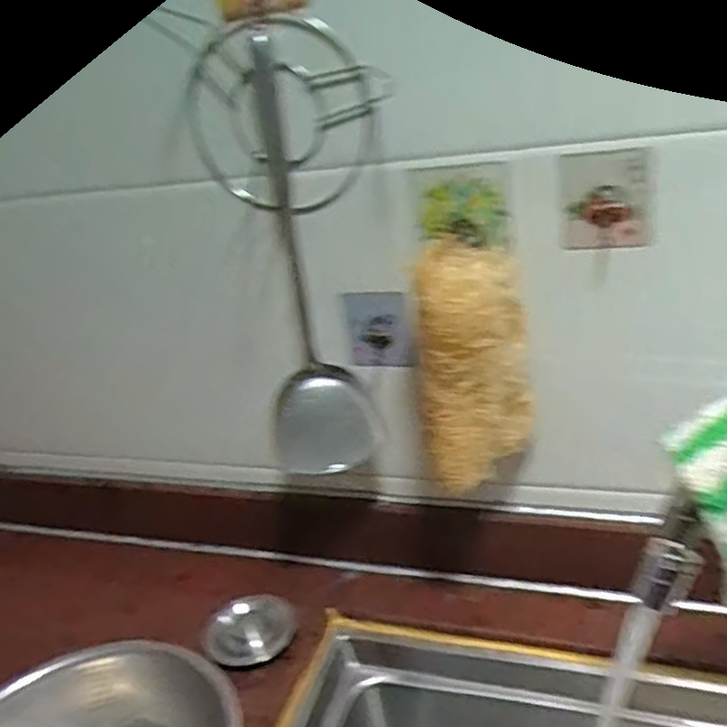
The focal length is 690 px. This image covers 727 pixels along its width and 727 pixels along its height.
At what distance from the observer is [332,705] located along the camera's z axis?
2.088 ft

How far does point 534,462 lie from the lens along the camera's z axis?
62.5 cm

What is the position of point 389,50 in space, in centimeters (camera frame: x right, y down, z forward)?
(1.9, -22.9, 50.6)

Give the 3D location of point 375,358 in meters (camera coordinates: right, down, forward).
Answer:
(0.011, -0.005, 0.629)

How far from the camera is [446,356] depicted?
508mm

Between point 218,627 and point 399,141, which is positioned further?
point 218,627

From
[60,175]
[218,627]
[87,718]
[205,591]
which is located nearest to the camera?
[60,175]

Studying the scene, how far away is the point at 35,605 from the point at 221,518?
27.4 centimetres

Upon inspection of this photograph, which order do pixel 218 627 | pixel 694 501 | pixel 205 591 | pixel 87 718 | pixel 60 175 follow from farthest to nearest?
pixel 205 591
pixel 218 627
pixel 87 718
pixel 60 175
pixel 694 501

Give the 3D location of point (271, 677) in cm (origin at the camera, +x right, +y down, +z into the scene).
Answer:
(-8.5, 29.2, 64.3)

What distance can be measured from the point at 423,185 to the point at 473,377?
0.156 metres

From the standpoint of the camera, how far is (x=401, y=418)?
660 millimetres

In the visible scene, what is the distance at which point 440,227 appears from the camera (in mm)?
557

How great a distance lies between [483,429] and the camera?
1.811 ft

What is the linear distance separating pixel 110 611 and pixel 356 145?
0.595 metres

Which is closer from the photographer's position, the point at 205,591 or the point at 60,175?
the point at 60,175

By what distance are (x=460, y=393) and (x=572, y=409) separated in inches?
6.02

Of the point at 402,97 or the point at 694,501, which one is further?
the point at 402,97

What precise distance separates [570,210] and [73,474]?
2.790 ft

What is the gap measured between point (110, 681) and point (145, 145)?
17.74 inches

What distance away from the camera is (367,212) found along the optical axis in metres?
0.559

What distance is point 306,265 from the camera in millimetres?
590

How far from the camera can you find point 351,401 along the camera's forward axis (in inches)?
25.66
